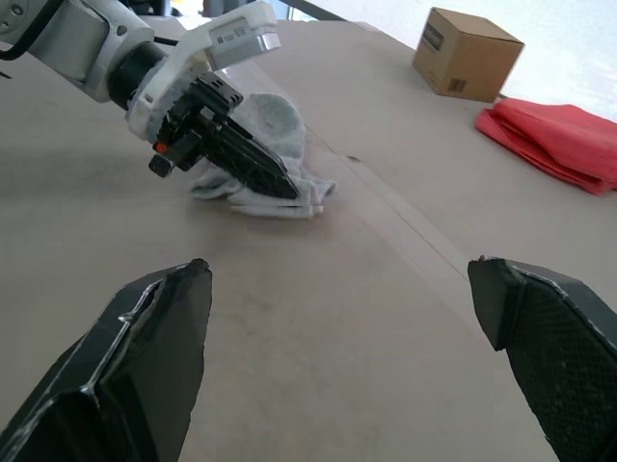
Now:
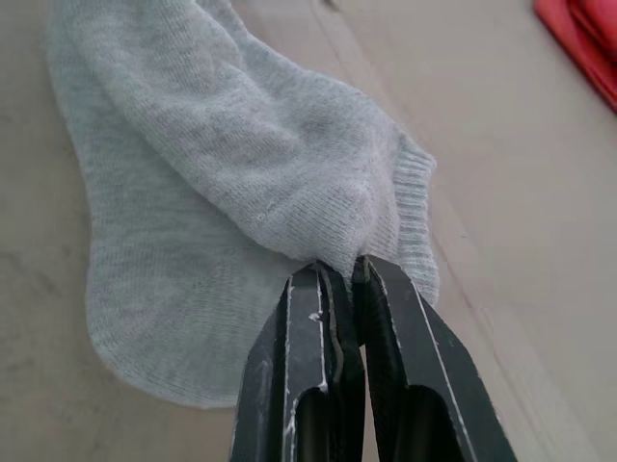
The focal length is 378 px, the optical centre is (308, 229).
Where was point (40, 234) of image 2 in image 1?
[268, 287]
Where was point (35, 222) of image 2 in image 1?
[264, 283]
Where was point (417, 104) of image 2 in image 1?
[422, 197]
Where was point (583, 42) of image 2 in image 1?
[515, 138]
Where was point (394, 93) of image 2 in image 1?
[407, 194]
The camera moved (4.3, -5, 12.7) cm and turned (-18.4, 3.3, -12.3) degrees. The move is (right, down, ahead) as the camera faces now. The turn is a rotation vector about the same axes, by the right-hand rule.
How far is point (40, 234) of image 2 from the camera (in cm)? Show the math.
In image 1: (268, 287)
Lens distortion: small
Corrected for the turn = (268, 287) rotated by (18.4, -3.3, 12.3) degrees = (247, 153)
Disparity in x = 247 - 40 = 207 px
Pixels from centre = 247 - 308 = -61 px
Depth = (focal length × move right - pixels from centre × move ahead) / disparity = (378 × 4.3 - (-61) × 12.7) / 207 = (1625.4 - (-774.7)) / 207 = 2400.1 / 207 = 11.6 cm
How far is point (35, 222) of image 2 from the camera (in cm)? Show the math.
In image 1: (264, 283)
Lens distortion: small
Corrected for the turn = (264, 283) rotated by (18.4, -3.3, 12.3) degrees = (244, 148)
Disparity in x = 244 - 35 = 209 px
Pixels from centre = 244 - 308 = -64 px
Depth = (focal length × move right - pixels from centre × move ahead) / disparity = (378 × 4.3 - (-64) × 12.7) / 209 = (1625.4 - (-812.8)) / 209 = 2438.2 / 209 = 11.7 cm
